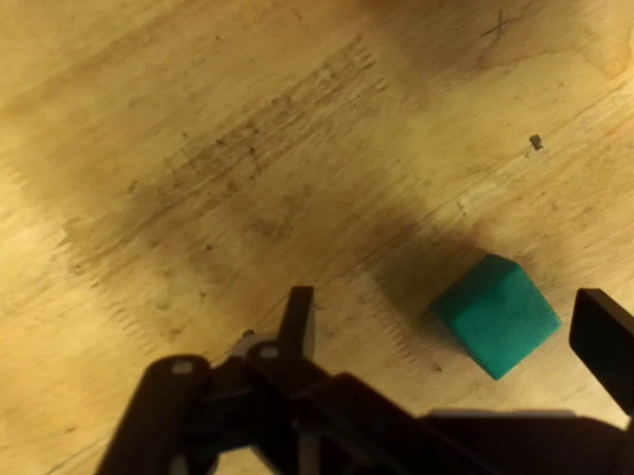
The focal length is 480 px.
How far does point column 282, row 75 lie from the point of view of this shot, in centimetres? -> approx. 18.2cm
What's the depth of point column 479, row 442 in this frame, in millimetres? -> approx. 86mm
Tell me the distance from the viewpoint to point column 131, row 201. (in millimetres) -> approx. 185mm
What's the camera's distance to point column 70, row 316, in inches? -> approx. 7.4in
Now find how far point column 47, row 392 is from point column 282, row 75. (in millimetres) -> approx. 149mm
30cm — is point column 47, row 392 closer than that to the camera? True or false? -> true
